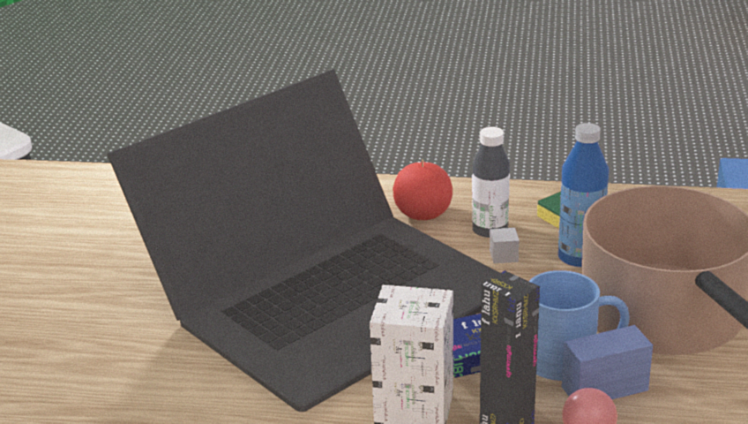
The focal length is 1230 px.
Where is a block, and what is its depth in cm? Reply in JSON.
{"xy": [504, 246], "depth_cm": 158.9}
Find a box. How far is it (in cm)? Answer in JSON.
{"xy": [412, 355], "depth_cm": 126.3}
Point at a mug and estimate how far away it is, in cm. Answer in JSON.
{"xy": [567, 321], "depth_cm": 134.3}
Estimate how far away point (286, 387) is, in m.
1.369
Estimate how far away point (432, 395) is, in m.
1.284
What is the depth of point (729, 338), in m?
1.437
